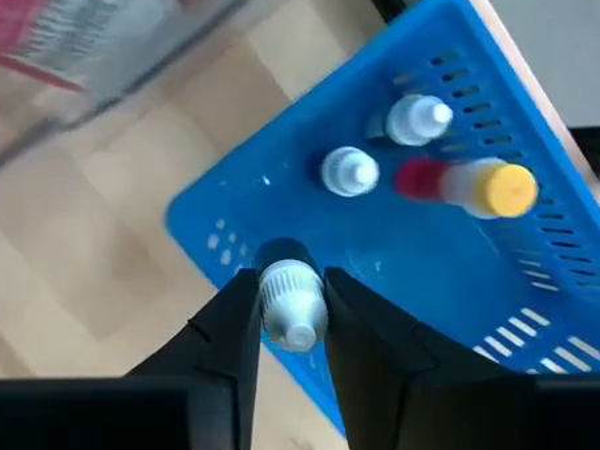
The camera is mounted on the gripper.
(1) What's the distance from my viewpoint to the spot at pixel (88, 294)? Round it. Reply in plain English.
Solution: The depth is 18 centimeters.
(2) How far is the spot at pixel (282, 63) away from the spot at pixel (88, 294)? Round it. Reply in plain English.
Solution: Looks like 13 centimeters.
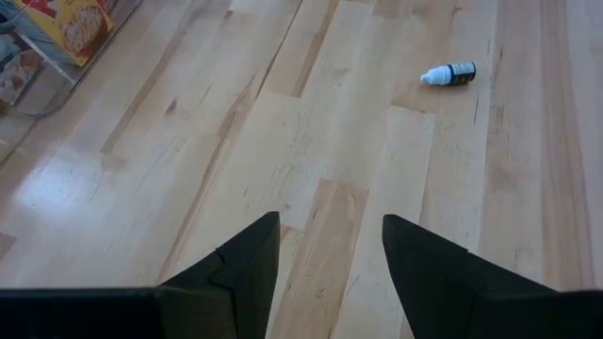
(3) What's the distance from my viewpoint to the spot at pixel (491, 242)? Round it. Reply in plain English.
Solution: The depth is 23 centimeters.
(4) How far is the spot at pixel (245, 42) away from the spot at pixel (105, 56)? Round it. Reply in plain English.
Solution: Looks like 17 centimeters.
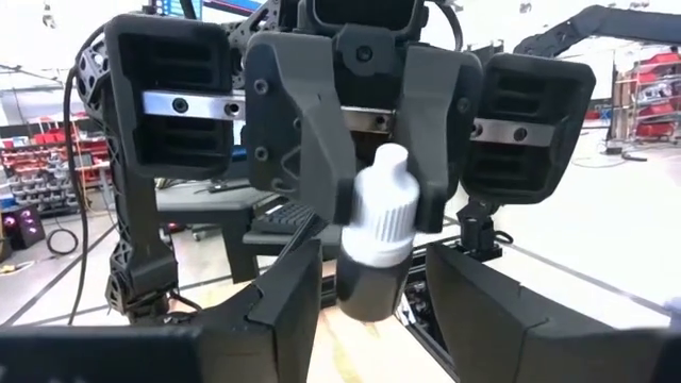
(5) What's the distance from my viewpoint to the spot at pixel (638, 102)? Round it. Reply in plain English.
Solution: The depth is 363 centimeters.
(6) How far is the spot at pixel (631, 142) away from the spot at pixel (34, 62)? Round it. Reply in plain English.
Solution: Looks like 652 centimeters.
